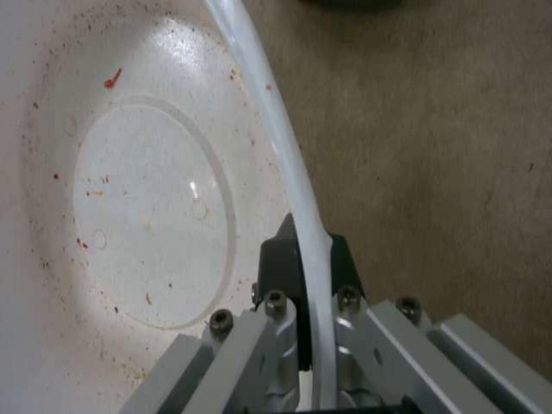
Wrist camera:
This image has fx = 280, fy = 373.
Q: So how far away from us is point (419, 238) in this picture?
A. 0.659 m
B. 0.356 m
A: A
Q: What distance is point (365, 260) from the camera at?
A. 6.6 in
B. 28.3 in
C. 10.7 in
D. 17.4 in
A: B
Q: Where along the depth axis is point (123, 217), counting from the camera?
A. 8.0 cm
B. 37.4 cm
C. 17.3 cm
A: C
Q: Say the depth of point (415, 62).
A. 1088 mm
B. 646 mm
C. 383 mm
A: B
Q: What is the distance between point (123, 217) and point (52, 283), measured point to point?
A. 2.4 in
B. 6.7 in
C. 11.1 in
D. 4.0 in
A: A
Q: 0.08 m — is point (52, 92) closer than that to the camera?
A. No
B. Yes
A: A
